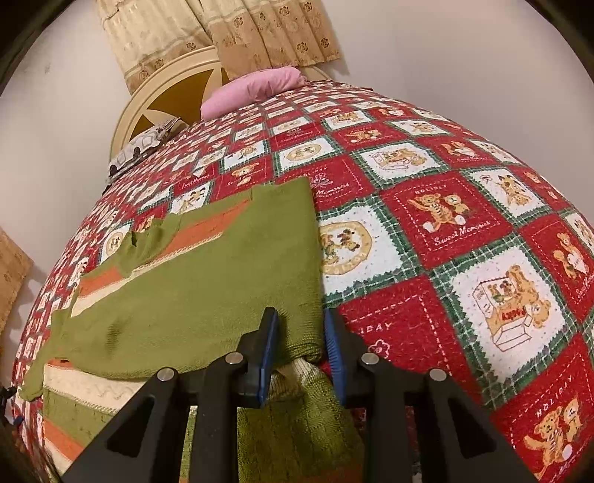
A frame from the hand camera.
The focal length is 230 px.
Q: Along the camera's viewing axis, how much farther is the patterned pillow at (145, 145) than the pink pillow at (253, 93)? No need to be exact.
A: The patterned pillow at (145, 145) is more remote from the camera than the pink pillow at (253, 93) by 149 mm.
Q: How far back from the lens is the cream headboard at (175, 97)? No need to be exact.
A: The camera sees the cream headboard at (175, 97) at a depth of 1117 mm.
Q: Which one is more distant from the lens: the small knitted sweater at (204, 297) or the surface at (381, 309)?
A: Between the small knitted sweater at (204, 297) and the surface at (381, 309), the object deeper in the scene is the small knitted sweater at (204, 297).
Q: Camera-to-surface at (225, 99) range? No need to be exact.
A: The distance between the lens and the surface at (225, 99) is 869 mm.
